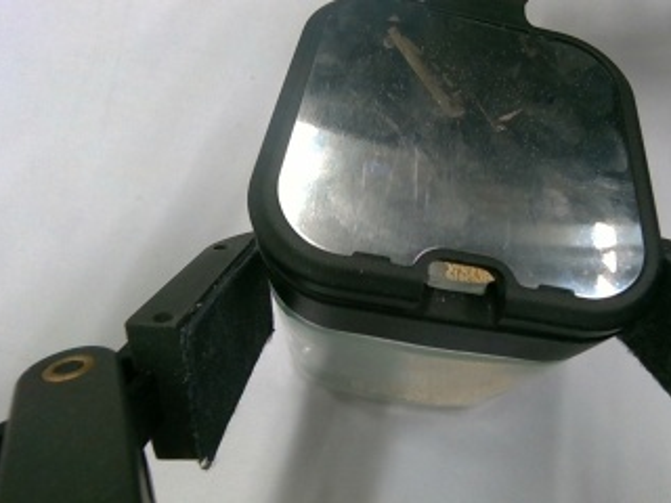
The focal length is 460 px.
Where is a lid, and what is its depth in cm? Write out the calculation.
Location: (451, 156)
Endpoints: (267, 142), (645, 168)
Span in pixels = √((645 − 267)² + (168 − 142)²) = 379 px
True span ≈ 6.5 cm
Distance = focal length × true span ÷ span in pixels = 460 × 6.5 ÷ 379 = 7.9 cm
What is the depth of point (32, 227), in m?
0.158
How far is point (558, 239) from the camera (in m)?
0.072
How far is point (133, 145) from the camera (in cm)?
17.8
